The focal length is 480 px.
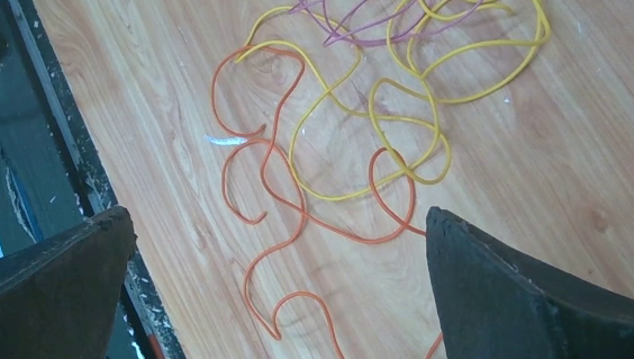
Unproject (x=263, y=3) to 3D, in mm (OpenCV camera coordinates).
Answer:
(-32, -103, 278)

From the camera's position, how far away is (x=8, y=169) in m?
0.404

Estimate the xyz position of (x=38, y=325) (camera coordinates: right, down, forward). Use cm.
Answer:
(-5.6, 2.9, 9.4)

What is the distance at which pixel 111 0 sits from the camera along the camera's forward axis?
13.35 inches

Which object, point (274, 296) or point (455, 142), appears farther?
point (274, 296)

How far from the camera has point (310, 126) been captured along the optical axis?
10.60 inches

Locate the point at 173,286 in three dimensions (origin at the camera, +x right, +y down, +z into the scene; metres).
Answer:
(-0.099, 0.073, 0.329)

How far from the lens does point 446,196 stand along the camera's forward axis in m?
0.237

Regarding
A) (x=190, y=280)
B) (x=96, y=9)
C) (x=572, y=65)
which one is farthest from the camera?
(x=96, y=9)

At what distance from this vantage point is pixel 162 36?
0.317m

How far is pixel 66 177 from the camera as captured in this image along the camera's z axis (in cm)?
37.4

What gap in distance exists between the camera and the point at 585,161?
0.685 feet

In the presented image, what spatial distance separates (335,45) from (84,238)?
0.592 ft

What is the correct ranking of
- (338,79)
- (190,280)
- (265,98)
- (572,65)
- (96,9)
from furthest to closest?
(96,9), (190,280), (265,98), (338,79), (572,65)

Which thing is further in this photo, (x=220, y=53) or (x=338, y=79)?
(x=220, y=53)

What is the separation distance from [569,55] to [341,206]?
12.9 cm

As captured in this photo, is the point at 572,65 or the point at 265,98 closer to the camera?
the point at 572,65

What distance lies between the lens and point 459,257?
0.116 meters

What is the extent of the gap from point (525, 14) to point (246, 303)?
21.9cm

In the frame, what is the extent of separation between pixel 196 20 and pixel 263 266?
16.1cm

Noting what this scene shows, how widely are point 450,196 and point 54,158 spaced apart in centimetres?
31.4

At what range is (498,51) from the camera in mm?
221
